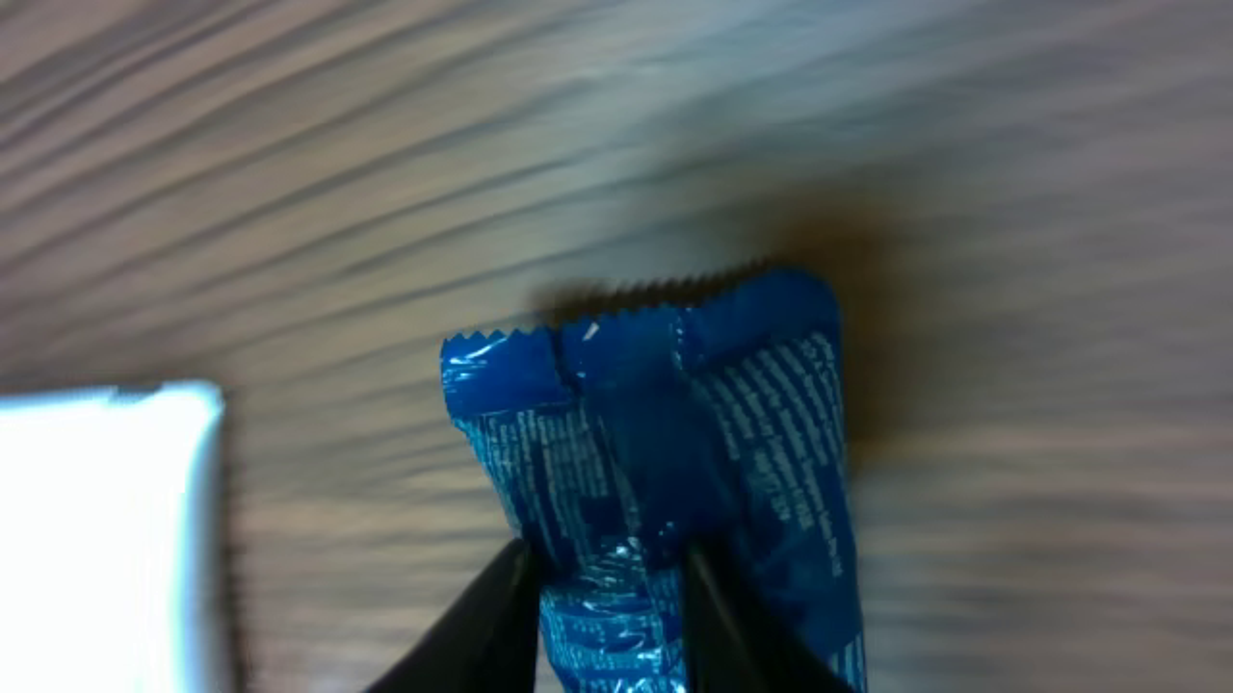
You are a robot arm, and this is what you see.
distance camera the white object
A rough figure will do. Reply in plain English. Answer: Roughly 5 inches.
